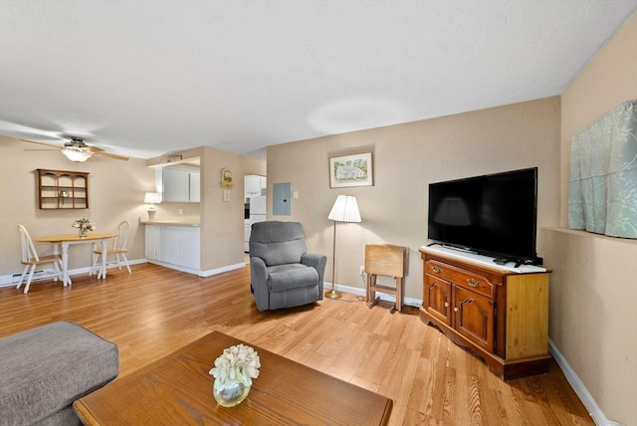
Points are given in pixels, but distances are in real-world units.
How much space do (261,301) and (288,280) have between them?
0.36m

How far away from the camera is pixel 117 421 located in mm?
813

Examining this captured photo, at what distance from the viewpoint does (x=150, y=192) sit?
17.0ft

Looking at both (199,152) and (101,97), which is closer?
(101,97)

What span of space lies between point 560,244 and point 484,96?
1394 millimetres

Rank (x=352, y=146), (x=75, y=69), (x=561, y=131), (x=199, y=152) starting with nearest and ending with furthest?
1. (x=75, y=69)
2. (x=561, y=131)
3. (x=352, y=146)
4. (x=199, y=152)

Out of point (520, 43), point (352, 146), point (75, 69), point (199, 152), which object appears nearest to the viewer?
point (520, 43)

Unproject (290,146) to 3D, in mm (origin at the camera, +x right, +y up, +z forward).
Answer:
(-445, 1039, 3855)

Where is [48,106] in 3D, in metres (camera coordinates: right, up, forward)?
(-2.69, 1.07, 2.45)

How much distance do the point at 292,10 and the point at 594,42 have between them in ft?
6.06

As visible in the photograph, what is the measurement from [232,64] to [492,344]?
2747 millimetres

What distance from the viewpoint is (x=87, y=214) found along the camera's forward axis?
172 inches

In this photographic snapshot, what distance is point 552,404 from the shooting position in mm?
1475

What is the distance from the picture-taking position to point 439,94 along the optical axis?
2.20 metres

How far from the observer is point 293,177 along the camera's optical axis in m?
3.84

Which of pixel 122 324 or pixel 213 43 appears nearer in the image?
pixel 213 43

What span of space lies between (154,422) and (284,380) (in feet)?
1.50

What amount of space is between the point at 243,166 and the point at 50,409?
415 centimetres

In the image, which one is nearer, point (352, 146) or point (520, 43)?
point (520, 43)

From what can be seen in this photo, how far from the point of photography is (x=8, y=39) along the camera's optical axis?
149 cm

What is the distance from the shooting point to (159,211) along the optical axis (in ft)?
17.4

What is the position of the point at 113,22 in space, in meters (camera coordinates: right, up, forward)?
(-1.14, 1.06, 1.37)

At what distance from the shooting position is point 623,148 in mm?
1276
